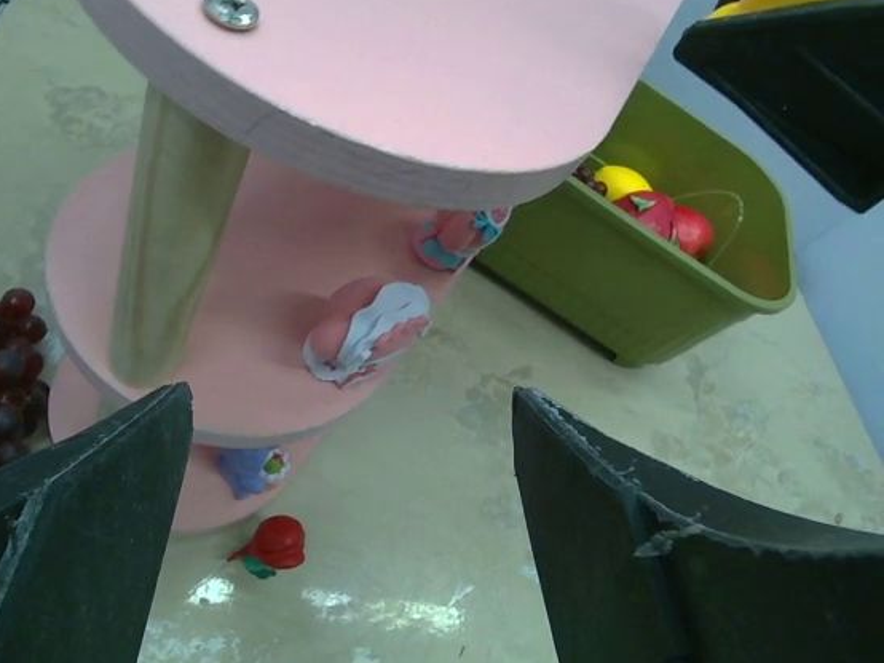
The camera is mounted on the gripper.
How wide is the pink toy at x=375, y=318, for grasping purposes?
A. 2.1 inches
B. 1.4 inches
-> B.
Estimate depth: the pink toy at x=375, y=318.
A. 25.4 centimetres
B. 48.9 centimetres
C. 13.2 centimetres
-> A.
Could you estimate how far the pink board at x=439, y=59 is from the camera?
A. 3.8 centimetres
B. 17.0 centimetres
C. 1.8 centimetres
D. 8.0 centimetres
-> B.
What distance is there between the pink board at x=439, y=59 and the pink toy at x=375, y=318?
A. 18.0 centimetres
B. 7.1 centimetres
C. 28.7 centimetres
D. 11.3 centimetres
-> D.
